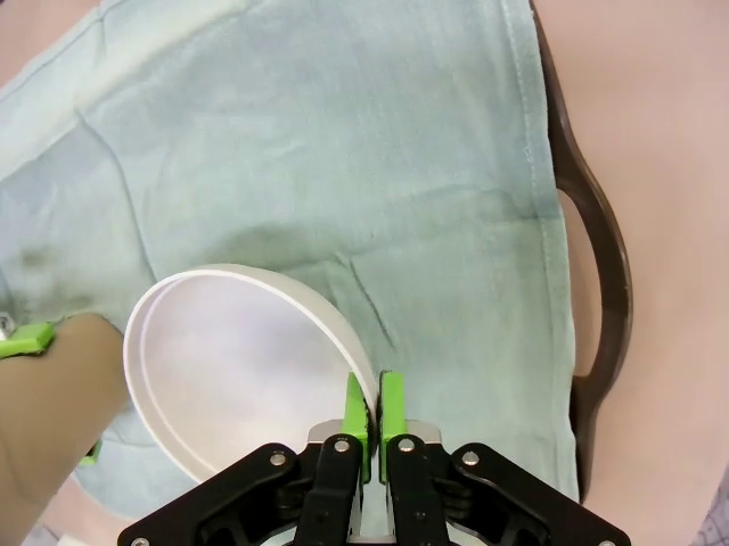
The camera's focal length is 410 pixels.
Q1. Work out how far the mat at (343, 149) is from the camera's viewpoint. Give it in centimeters. Return JSON.
A1. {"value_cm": 16}

Q2. how far the spot at pixel (277, 300) from the mat at (343, 149)
Give it in centimeters. Return JSON.
A2. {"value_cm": 7}

Q3. Verify: the spot at pixel (538, 141) has smaller depth from the camera than the spot at pixel (614, 447). Return JSON.
A3. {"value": true}

Q4. How far back from the lens is the spot at pixel (396, 261) in centimeters? Return JSON.
A4. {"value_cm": 17}

Q5. What's the z-distance of the spot at pixel (169, 149) from the camera in centimeters? Return JSON.
A5. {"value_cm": 17}

Q6. What's the distance from my viewpoint to the spot at pixel (485, 423) in centimeters? Return JSON.
A6. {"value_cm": 19}

Q7. How far are the spot at pixel (169, 149) and the spot at pixel (396, 261) from each other in centimeters? Return JSON.
A7. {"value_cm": 12}

Q8. Straight-line distance, the spot at pixel (485, 423) to the spot at pixel (614, 447) in centimeters? Return JSON.
A8. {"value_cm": 9}

